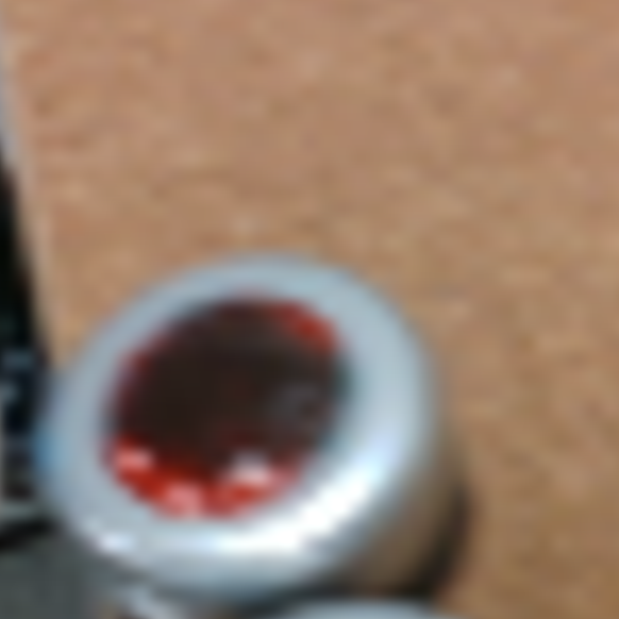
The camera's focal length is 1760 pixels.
Comparing how far the spot at pixel x=393, y=58 and the spot at pixel x=225, y=493 are from the camera, the farther is the spot at pixel x=393, y=58.
The red light switch at x=242, y=426 appears at a camera distance of 280 millimetres.
The real-world distance between the red light switch at x=242, y=426 and the spot at pixel x=225, y=493 is approximately 12 millimetres.
The spot at pixel x=493, y=142 lies at roughly 362 millimetres from the camera.
From the lens, the spot at pixel x=108, y=577 is about 281 millimetres away.
The distance from the camera to the spot at pixel x=292, y=493 is 273 millimetres.
The straight-line distance between the spot at pixel x=493, y=142 and the spot at pixel x=292, y=426 is 106 millimetres.
From where the picture was taken, the spot at pixel x=75, y=393 is about 295 millimetres away.
